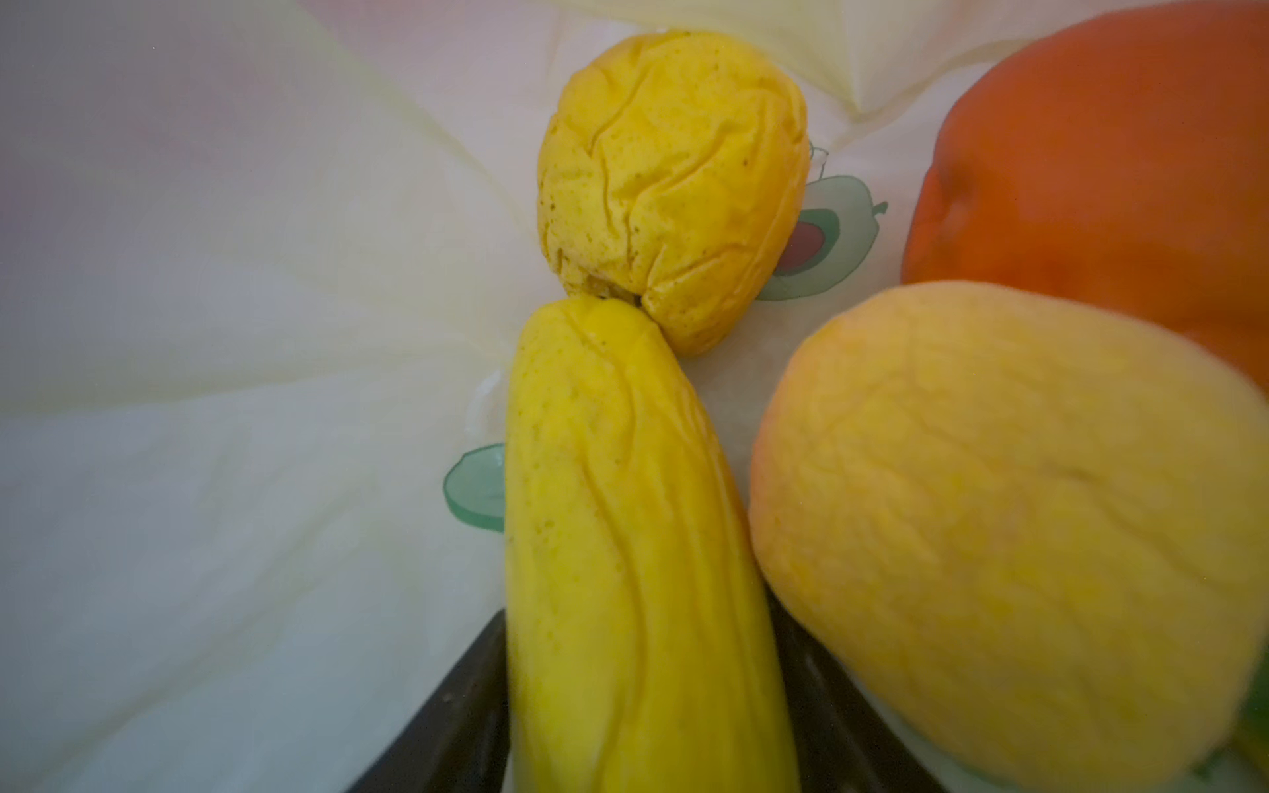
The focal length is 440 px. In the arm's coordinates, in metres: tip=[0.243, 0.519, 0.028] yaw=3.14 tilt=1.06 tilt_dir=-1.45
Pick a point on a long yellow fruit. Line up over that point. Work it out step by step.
Long yellow fruit: at (641, 642)
Where the gripper would land: (635, 630)
Error right in the image: about 0.007 m
Error up in the image: about -0.005 m
Image right, in the arm's axes = (cos(yaw), sin(yaw)) = (cos(3.14), sin(3.14)) = (-1.000, 0.002)
Image up, in the arm's axes = (-sin(yaw), cos(yaw)) = (-0.002, -1.000)
Move = error right * image right + error up * image up = 0.007 * (-1.000, 0.002) + (-0.005) * (-0.002, -1.000) = (-0.007, 0.005) m
Target = tip + move = (0.243, 0.519) + (-0.007, 0.005) = (0.236, 0.524) m
Distance to move = sqrt((-0.007)^2 + 0.005^2) = 0.009 m
Lined up already (within 0.02 m)? 0.009 < 0.02, so yes
